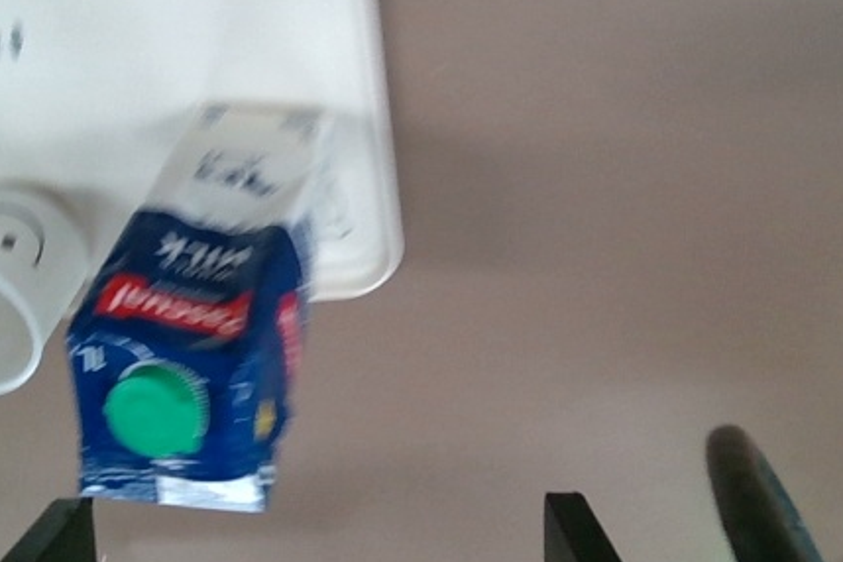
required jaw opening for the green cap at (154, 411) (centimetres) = 3.5
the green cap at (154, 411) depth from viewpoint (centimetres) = 26.0
